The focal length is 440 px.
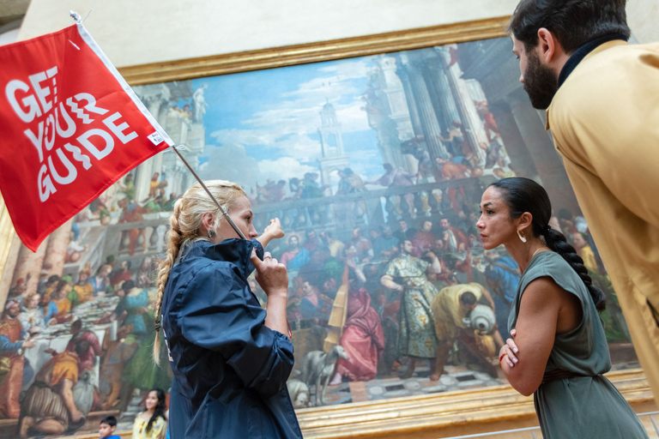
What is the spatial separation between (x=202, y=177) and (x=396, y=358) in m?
3.56

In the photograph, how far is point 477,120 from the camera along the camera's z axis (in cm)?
635

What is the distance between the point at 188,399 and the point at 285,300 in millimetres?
531

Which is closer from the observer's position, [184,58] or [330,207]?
[330,207]

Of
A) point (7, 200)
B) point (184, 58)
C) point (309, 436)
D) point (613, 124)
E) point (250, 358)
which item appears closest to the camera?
point (613, 124)

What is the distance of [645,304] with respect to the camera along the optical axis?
878mm

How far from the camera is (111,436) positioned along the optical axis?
4.52 m

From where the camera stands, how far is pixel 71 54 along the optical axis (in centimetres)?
246

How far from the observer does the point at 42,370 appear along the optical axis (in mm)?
5105

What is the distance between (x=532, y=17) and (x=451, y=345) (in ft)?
13.9

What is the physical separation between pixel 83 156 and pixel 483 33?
251 inches

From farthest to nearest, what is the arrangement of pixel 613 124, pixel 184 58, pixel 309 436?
pixel 184 58 > pixel 309 436 > pixel 613 124

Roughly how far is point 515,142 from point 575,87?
18.3ft

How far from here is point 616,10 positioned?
117 centimetres

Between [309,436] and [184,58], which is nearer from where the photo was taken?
[309,436]

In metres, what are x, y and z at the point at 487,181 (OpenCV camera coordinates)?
(2.10, -0.51, 5.89)

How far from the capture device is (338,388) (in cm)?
483

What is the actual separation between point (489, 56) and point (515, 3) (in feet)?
4.13

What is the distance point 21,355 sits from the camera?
17.0 feet

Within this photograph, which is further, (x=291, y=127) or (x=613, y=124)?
(x=291, y=127)

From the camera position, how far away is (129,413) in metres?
4.86

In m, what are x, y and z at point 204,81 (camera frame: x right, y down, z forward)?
(-1.97, -2.17, 7.02)

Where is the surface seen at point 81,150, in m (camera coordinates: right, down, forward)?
(-1.34, -0.37, 2.39)
